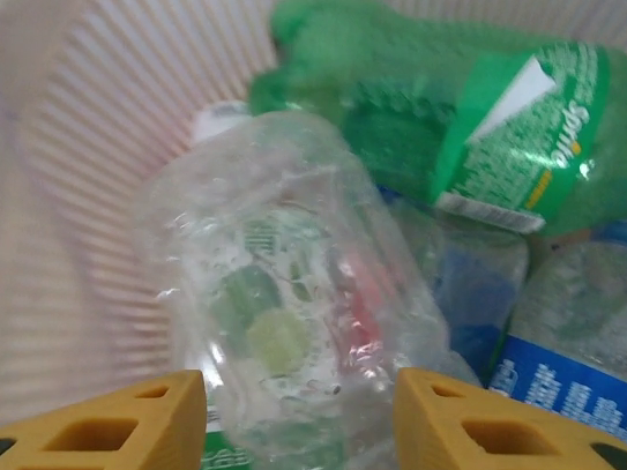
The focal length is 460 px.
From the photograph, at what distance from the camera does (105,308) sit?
0.147 meters

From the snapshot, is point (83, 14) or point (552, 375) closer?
point (83, 14)

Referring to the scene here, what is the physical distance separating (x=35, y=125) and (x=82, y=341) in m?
0.065

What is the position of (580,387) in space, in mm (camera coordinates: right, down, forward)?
(87, 50, 152)

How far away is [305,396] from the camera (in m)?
0.137

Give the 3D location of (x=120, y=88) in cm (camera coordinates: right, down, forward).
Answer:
(-6.3, -4.8, 14.5)

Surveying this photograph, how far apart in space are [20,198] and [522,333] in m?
0.166

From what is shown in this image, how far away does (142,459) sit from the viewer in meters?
0.060

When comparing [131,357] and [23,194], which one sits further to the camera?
[131,357]

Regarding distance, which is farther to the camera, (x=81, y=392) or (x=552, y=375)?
(x=552, y=375)

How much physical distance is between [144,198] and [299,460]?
102 mm

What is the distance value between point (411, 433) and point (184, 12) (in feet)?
0.453

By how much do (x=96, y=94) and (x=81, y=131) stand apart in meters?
0.013

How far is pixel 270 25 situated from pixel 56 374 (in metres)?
0.137

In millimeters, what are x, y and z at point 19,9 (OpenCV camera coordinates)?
(-73, -56, 108)

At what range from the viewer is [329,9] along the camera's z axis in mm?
161

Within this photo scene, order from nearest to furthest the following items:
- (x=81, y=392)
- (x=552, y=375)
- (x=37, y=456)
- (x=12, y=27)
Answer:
(x=37, y=456), (x=12, y=27), (x=81, y=392), (x=552, y=375)

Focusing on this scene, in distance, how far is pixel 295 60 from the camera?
16.9 cm

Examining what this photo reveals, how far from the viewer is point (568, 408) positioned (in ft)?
0.494

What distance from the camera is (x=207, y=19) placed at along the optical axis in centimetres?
15.1

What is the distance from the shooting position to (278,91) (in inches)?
6.79

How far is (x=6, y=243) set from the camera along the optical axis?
0.363 feet

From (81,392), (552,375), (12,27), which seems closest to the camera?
(12,27)
